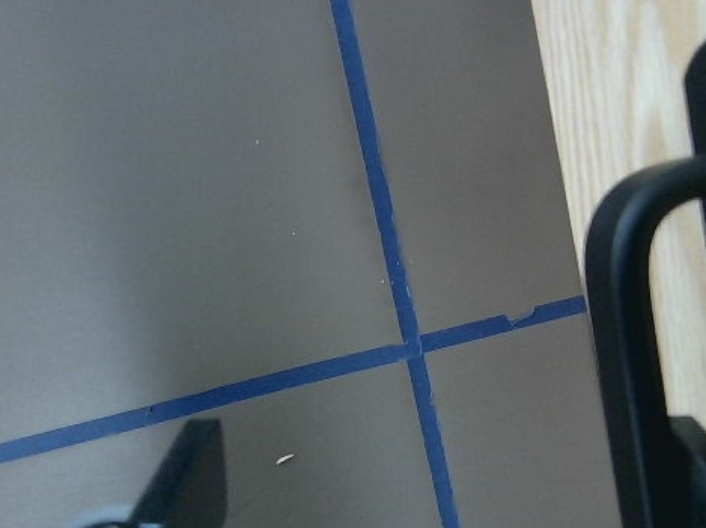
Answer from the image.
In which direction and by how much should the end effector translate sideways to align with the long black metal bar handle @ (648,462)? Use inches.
1.5 in right
